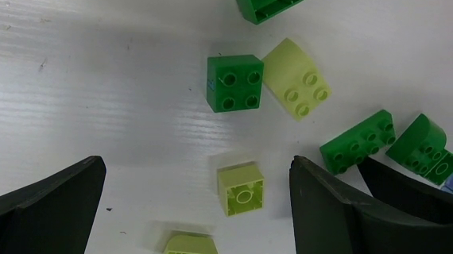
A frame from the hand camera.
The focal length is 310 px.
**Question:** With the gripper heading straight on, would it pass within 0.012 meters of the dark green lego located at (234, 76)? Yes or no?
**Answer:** no

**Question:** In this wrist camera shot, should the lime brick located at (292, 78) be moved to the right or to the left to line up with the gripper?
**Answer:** left

